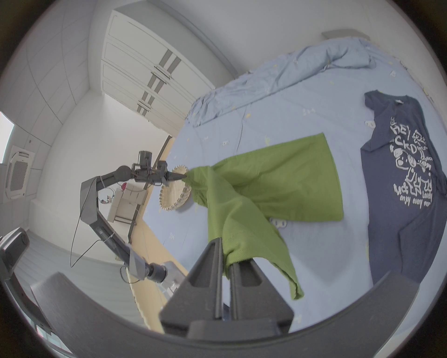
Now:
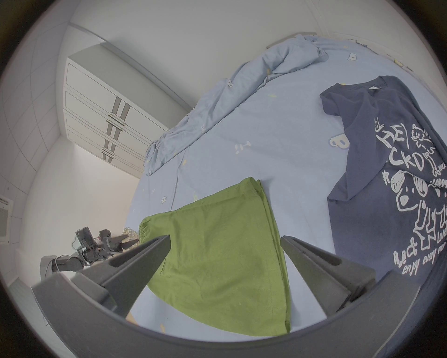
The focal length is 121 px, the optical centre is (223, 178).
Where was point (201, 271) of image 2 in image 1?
[279, 183]
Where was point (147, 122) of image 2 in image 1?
[194, 77]
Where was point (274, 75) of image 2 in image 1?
[332, 66]
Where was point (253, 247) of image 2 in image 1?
[319, 167]
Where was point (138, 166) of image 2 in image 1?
[173, 121]
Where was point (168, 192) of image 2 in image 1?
[230, 137]
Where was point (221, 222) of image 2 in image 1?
[295, 153]
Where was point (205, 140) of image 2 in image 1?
[270, 101]
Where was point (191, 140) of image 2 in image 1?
[253, 99]
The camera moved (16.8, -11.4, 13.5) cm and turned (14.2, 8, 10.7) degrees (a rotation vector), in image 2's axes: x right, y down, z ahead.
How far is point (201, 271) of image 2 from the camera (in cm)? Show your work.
Same point in image 1: (279, 183)
Lens distortion: too large to triangulate
Depth by eye ≈ 20.6 cm
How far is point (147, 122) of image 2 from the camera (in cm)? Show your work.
Same point in image 1: (194, 77)
Lens distortion: too large to triangulate
Depth by eye ≈ 106.5 cm
